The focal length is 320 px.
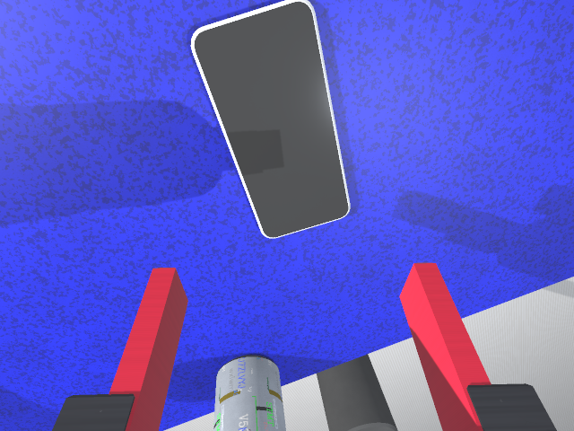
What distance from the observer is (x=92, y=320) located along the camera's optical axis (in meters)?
0.277

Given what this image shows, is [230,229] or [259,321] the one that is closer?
[230,229]

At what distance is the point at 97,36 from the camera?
0.173 metres

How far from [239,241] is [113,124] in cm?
11.8

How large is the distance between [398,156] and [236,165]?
0.118 meters

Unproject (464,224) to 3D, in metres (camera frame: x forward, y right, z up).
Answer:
(0.277, 0.154, -0.008)

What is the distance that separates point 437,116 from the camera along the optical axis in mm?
223

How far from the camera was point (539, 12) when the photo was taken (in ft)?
0.645

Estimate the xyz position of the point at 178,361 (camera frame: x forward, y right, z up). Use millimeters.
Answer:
(320, -108, -146)

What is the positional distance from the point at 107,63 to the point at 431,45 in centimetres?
19.3

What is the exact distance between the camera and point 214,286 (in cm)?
27.6

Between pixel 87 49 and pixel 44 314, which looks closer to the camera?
pixel 87 49

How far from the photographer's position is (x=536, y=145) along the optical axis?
24.6 centimetres

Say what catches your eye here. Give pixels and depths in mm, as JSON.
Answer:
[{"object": "phone", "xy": [276, 114], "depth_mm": 199}]

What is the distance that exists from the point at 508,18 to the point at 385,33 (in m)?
0.078

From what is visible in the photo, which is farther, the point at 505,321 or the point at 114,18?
the point at 505,321

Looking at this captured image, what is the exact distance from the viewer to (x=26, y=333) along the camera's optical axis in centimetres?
27.5

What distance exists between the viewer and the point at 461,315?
343 millimetres
